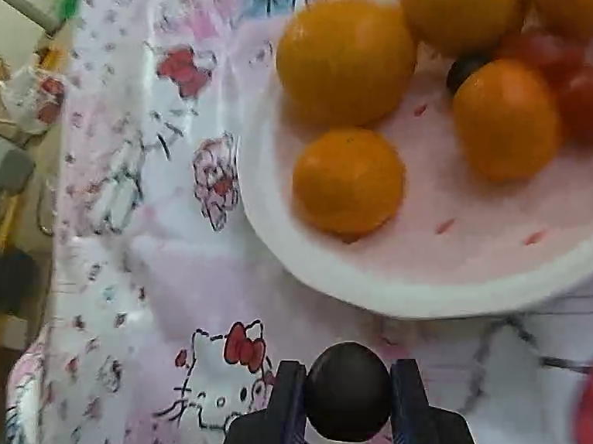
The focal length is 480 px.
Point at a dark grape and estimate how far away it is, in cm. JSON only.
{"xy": [347, 392], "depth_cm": 11.3}
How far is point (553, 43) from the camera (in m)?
0.168
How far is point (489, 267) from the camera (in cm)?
16.0
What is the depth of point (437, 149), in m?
0.201
